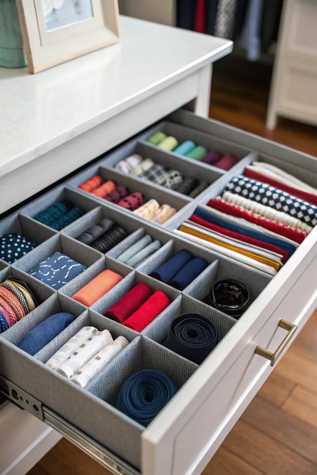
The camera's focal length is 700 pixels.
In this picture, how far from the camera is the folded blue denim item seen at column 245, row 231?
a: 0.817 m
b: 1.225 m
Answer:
b
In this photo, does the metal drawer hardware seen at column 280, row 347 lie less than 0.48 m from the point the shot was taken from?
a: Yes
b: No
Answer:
b
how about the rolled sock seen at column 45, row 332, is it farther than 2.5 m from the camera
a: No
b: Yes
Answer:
a
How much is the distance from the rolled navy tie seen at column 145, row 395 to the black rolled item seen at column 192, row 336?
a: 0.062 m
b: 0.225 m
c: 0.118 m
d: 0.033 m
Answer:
c
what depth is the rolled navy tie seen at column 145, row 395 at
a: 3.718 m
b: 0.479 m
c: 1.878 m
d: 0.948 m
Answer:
d
